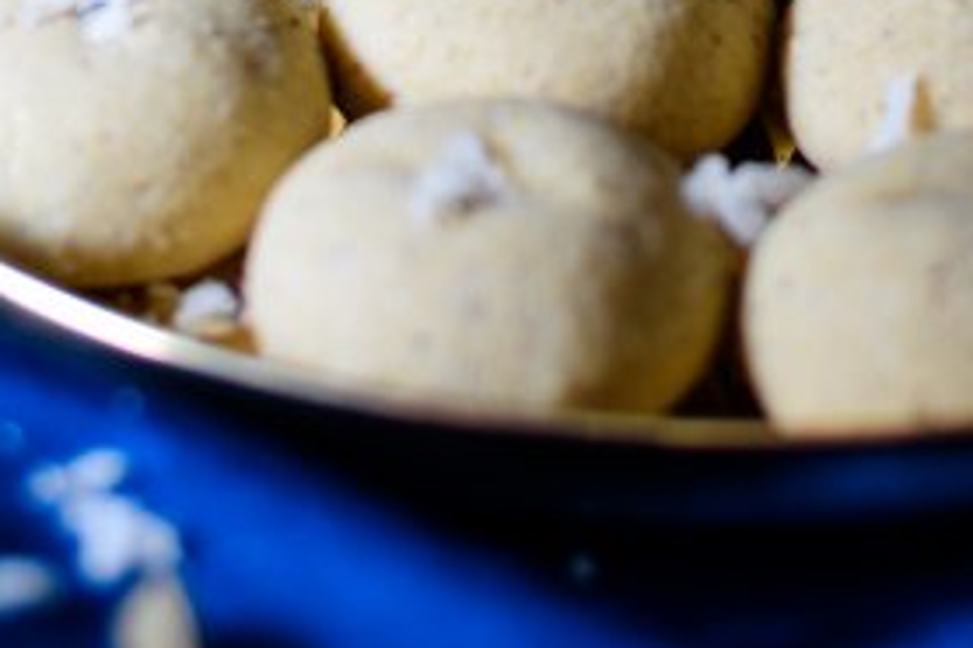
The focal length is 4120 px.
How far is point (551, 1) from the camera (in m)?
0.406
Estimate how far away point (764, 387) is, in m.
0.377
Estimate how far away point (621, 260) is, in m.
0.375
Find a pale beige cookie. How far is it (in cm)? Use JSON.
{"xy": [491, 260], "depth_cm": 37.2}
